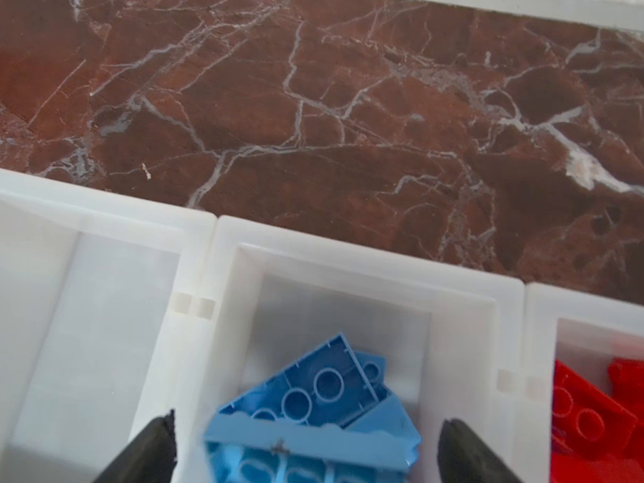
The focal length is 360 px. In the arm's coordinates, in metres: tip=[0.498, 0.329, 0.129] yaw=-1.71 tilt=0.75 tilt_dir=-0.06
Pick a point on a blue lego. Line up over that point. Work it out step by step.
Blue lego: pixel (320, 392)
Spot straight below the gripper: (308, 398)
Offset right in the picture ≈ 0.005 m
Offset up in the picture ≈ 0.003 m
Picture right, in the arm's axes = (cos(yaw), sin(yaw)) = (cos(-1.71), sin(-1.71)) = (-0.139, -0.990)
Picture up, in the arm's axes = (-sin(yaw), cos(yaw)) = (0.990, -0.139)
Move = offset right × picture right + offset up × picture up = 0.005 × (-0.139, -0.990) + 0.003 × (0.990, -0.139) = (0.002, -0.005) m
Goal = tip + move = (0.498, 0.329) + (0.002, -0.005) = (0.500, 0.324) m
Length of the move = √(0.002² + (-0.005)²) = 0.005 m
Lined up before moving (within 0.02 m)? 0.005 < 0.02, so yes
